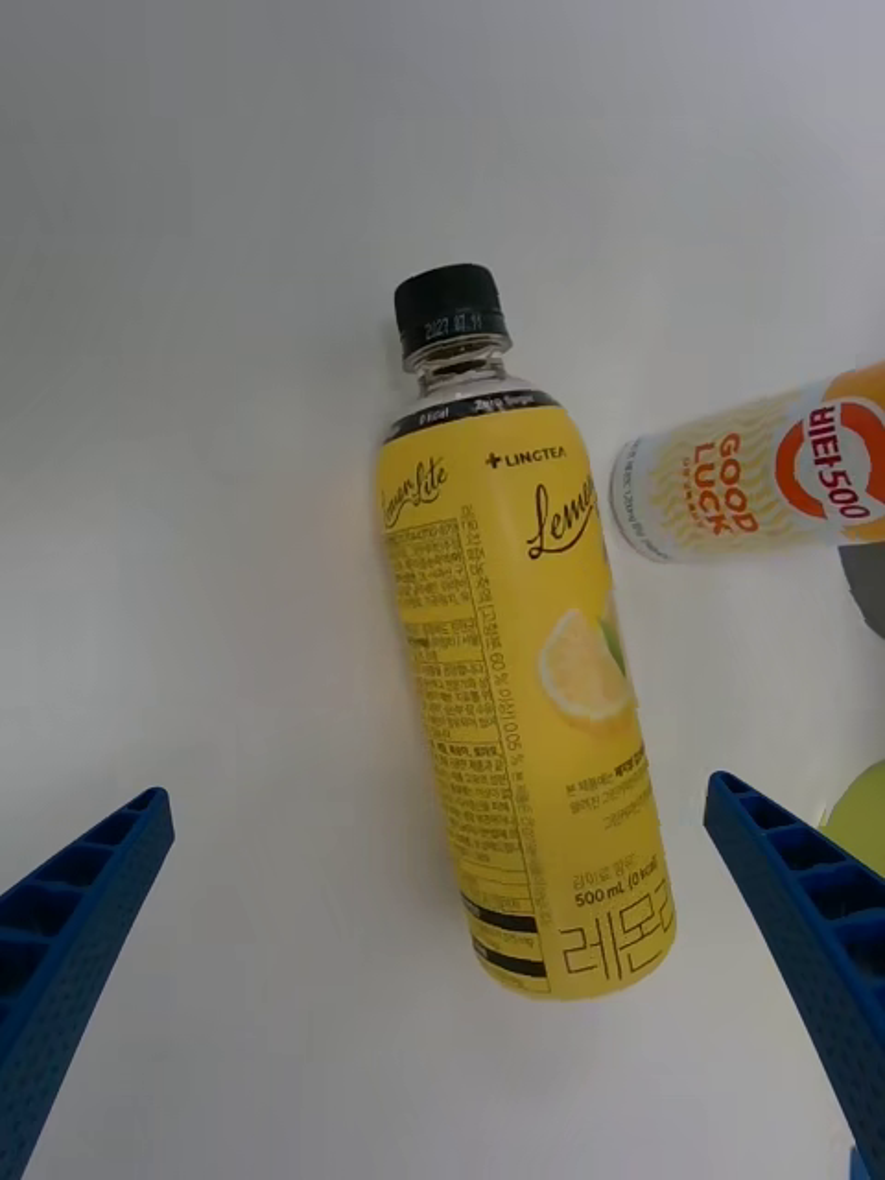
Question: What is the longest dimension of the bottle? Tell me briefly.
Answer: Around 20.4 cm, longest side.

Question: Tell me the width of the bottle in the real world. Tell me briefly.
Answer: 6.1 cm or so.

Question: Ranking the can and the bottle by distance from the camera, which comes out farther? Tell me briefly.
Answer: The can, it's more distant.

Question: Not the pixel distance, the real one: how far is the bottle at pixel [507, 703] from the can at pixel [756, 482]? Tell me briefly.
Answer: Just about 10.6 cm.

